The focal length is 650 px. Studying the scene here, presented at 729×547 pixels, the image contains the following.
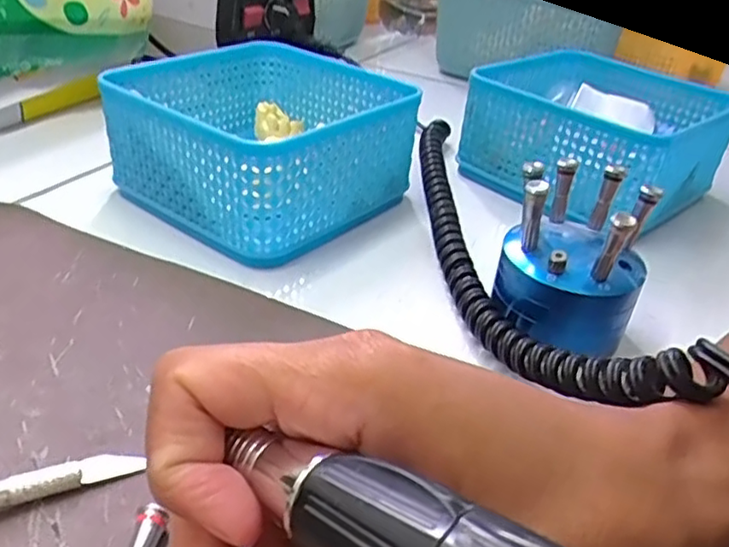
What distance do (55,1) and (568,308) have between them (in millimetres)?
365

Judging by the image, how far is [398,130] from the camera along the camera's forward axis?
348mm

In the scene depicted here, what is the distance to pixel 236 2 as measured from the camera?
493 millimetres

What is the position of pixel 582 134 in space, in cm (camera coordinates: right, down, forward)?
(11.6, -7.4, 34.3)

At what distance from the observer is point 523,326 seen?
0.265 meters

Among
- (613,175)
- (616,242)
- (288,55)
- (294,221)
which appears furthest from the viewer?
(288,55)

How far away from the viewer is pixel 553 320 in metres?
0.261

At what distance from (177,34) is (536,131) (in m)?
0.306

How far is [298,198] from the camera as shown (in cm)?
30.2

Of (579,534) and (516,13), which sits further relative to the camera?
(516,13)

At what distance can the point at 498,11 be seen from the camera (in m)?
0.589

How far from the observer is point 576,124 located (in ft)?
1.121

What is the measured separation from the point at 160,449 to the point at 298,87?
32.4 centimetres

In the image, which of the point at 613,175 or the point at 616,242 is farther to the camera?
the point at 613,175

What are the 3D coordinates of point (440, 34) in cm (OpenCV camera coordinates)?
(7.3, -23.1, 62.5)

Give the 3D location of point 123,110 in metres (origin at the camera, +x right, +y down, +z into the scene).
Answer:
(-0.121, -0.082, 0.324)

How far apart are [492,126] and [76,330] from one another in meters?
0.258

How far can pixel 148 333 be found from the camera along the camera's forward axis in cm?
25.9

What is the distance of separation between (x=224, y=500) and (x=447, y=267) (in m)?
0.196

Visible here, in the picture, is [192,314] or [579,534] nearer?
[579,534]

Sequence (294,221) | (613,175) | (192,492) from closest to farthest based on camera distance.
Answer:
(192,492) < (613,175) < (294,221)

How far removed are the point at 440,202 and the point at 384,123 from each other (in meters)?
0.054

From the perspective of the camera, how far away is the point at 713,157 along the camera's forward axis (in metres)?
0.387
